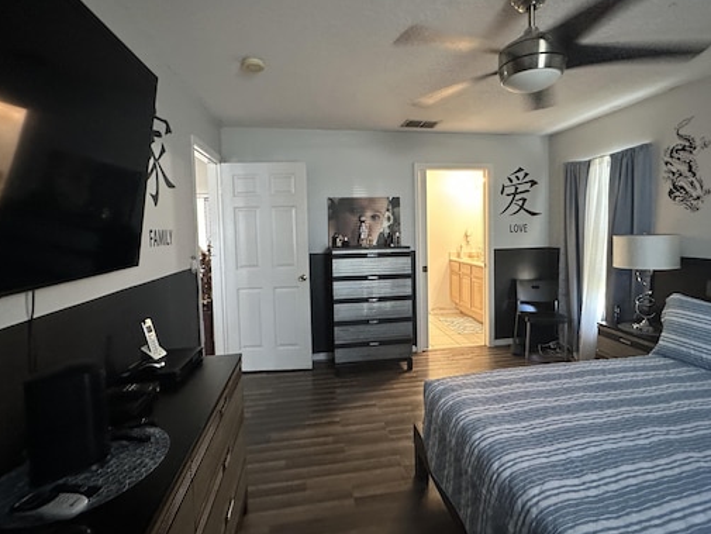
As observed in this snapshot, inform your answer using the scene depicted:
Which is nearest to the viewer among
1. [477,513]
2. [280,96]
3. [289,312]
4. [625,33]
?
[477,513]

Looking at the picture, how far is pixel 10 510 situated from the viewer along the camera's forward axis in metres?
0.94

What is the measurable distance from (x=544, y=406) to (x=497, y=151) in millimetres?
3353

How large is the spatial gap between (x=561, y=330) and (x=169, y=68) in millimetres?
4408

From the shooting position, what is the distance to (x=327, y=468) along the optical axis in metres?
2.32

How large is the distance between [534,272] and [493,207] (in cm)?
93

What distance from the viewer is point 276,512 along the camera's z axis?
2.01 m

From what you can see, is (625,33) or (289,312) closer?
(625,33)

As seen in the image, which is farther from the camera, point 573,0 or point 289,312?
point 289,312

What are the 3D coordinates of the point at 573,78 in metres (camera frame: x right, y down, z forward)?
(1.56, -1.35, 2.50)

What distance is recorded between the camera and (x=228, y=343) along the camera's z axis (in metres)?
3.81

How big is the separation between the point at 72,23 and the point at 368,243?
10.6 ft

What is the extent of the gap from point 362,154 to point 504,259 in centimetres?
208

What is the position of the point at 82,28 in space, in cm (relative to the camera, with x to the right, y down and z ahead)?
(-81, -71, 111)

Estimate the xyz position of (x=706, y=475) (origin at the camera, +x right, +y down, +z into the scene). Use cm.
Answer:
(112, 66, 117)

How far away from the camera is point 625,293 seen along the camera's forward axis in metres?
3.23

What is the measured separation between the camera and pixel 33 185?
3.30 ft

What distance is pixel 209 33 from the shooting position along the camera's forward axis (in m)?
1.91

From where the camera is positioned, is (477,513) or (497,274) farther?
(497,274)

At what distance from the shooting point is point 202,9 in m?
1.69

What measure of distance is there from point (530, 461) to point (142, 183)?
1.86 metres

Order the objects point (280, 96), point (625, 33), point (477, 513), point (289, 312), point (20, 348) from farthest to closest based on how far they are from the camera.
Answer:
1. point (289, 312)
2. point (280, 96)
3. point (625, 33)
4. point (477, 513)
5. point (20, 348)

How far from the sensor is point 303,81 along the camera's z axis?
255 cm
